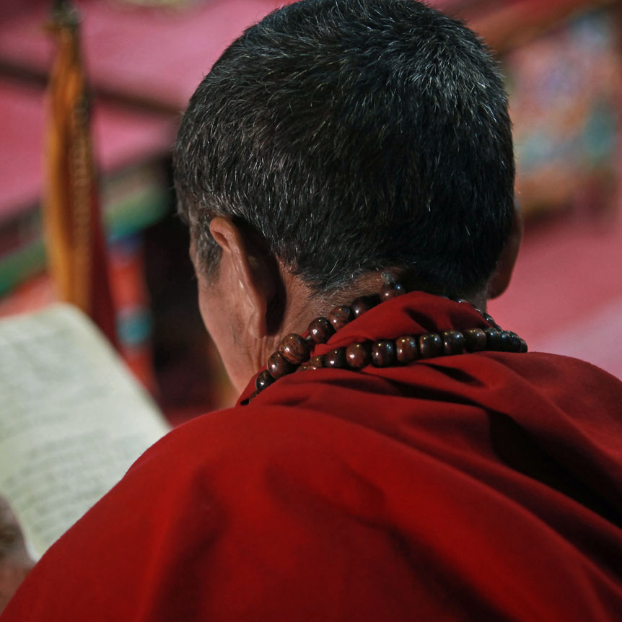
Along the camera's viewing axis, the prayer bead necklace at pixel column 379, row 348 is 92.5 cm out.
